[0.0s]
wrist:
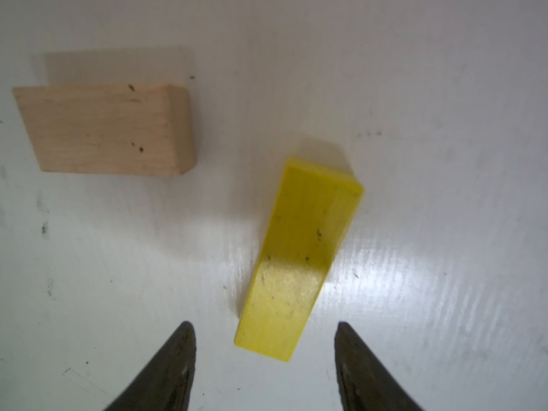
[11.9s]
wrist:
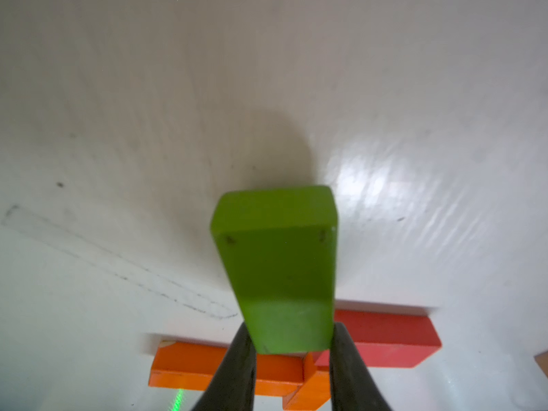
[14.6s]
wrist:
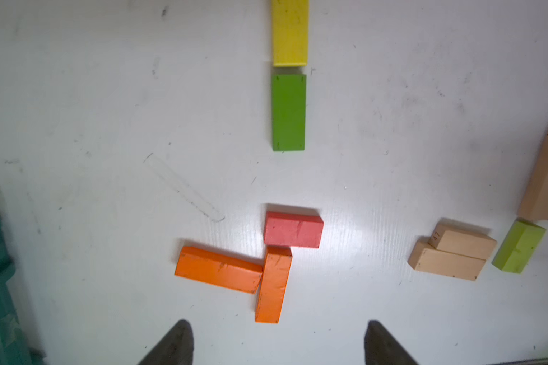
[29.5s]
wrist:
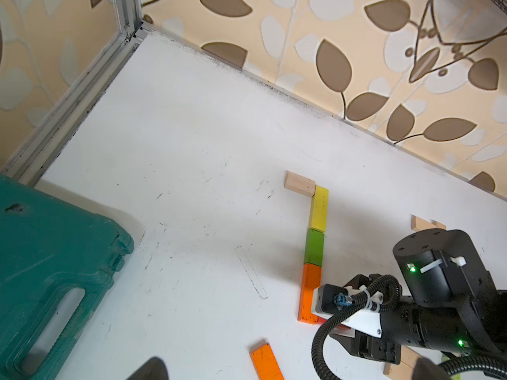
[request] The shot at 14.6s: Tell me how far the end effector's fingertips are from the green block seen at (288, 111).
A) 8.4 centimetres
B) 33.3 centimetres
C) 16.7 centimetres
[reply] C) 16.7 centimetres
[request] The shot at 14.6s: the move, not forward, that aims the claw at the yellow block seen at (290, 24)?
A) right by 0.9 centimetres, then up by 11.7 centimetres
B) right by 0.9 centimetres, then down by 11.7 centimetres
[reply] A) right by 0.9 centimetres, then up by 11.7 centimetres
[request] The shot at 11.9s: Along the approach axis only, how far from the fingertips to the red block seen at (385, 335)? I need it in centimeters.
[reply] 1.0 centimetres
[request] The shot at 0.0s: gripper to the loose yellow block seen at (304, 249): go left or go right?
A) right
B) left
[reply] A) right
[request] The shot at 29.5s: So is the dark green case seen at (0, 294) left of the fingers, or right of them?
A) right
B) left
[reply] B) left
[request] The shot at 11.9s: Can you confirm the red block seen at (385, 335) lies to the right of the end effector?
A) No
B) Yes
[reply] B) Yes
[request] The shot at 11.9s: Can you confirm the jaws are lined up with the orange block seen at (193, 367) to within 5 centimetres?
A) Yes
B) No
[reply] B) No
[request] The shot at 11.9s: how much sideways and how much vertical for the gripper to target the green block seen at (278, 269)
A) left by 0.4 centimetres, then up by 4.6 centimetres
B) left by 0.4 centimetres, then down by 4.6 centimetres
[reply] A) left by 0.4 centimetres, then up by 4.6 centimetres
